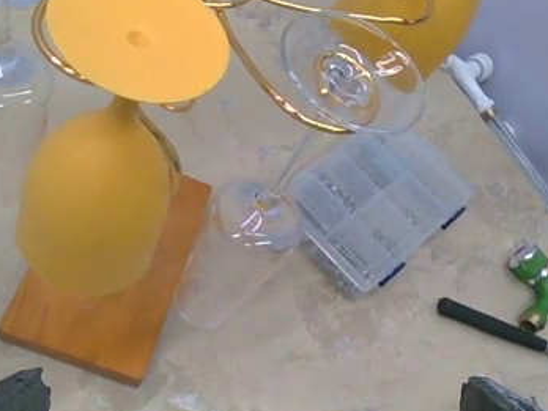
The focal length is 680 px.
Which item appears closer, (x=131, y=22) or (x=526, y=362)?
(x=131, y=22)

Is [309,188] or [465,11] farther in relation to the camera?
[309,188]

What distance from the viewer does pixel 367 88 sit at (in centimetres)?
32.0

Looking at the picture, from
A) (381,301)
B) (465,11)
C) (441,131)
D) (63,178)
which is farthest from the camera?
(441,131)

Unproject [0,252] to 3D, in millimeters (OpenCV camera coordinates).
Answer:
(-234, 41, 583)

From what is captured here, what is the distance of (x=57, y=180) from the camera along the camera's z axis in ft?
1.109

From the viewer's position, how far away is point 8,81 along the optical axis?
1.348ft

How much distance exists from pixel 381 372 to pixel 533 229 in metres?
0.308

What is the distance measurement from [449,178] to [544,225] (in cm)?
16.5

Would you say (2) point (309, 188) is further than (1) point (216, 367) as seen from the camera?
Yes

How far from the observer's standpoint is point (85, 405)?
0.533m

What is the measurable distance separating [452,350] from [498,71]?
45.2 centimetres

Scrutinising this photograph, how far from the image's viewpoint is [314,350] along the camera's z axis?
62.7 centimetres

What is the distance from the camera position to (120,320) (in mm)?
562

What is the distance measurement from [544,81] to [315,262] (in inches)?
17.41

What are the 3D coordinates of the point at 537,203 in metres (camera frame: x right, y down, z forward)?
(0.332, -0.001, 0.845)

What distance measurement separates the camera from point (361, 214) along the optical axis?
0.687 meters

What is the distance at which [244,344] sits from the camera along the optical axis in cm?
60.8

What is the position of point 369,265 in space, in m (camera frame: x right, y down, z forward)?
(0.094, 0.059, 0.660)

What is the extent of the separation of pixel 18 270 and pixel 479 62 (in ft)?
2.200

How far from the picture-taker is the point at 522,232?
31.82 inches

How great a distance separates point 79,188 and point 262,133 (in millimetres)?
437

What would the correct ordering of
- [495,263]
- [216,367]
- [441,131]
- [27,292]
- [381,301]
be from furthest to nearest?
[441,131], [495,263], [381,301], [216,367], [27,292]
